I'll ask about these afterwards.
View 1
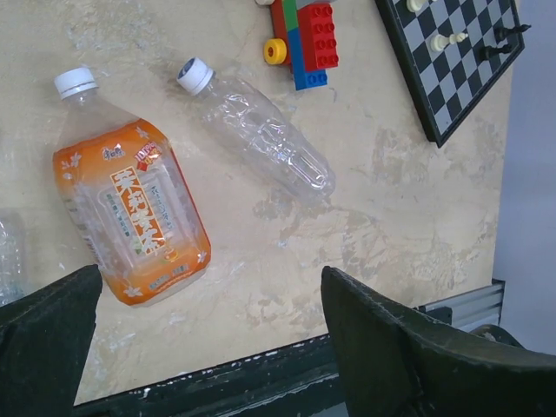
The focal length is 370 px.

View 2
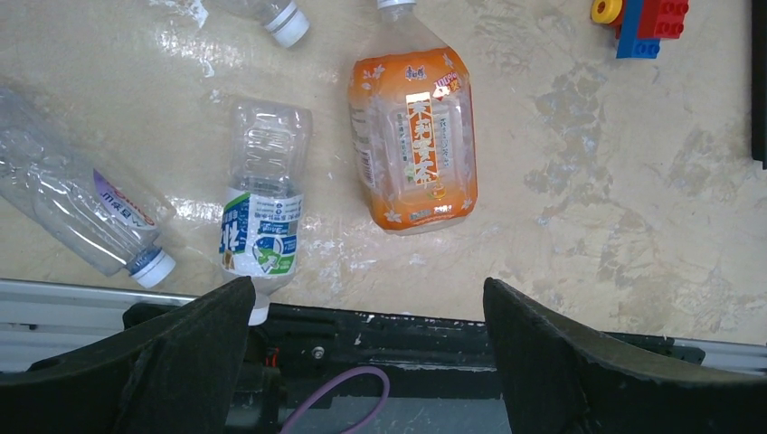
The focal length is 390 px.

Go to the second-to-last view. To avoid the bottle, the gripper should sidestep right.
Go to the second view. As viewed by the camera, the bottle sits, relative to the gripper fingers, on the left.
